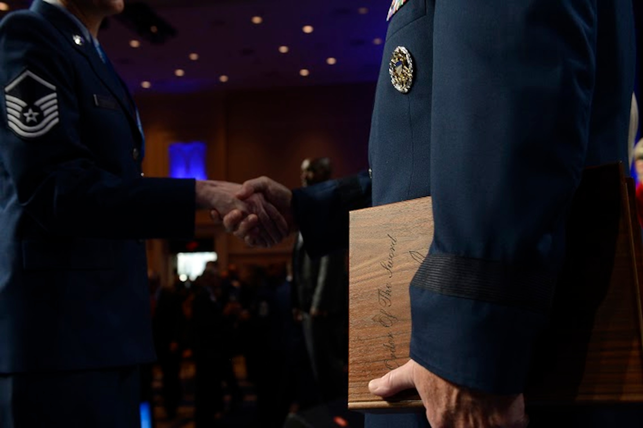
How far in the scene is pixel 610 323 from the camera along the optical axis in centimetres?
77

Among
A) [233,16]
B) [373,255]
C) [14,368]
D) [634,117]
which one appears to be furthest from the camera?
[233,16]

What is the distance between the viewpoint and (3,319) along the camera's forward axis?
1.44 meters

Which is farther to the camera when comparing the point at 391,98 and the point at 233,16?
the point at 233,16

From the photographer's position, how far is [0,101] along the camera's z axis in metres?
1.50

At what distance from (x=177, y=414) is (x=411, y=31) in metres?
6.69

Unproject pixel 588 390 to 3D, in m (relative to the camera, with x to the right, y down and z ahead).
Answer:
(0.31, 0.21, 0.77)

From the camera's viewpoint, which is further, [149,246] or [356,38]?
[149,246]

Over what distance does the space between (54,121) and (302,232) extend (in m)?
0.61

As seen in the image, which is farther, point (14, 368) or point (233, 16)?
point (233, 16)

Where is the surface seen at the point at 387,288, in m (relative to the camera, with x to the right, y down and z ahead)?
(0.09, 0.10, 0.90)

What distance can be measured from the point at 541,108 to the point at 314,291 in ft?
13.2

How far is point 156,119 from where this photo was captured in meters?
16.7

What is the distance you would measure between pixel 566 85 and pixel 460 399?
1.26 feet

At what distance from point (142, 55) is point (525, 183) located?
14062 millimetres

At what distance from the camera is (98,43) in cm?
176

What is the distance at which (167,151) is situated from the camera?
656 inches

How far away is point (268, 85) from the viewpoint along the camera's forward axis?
53.3ft

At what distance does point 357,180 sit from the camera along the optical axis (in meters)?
1.58

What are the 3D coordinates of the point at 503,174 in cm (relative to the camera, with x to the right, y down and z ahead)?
(21, -4, 75)

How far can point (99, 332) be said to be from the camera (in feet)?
4.86

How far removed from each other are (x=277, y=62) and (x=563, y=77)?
46.6 ft

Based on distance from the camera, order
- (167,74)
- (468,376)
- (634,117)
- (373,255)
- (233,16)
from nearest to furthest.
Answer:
(468,376), (373,255), (634,117), (233,16), (167,74)
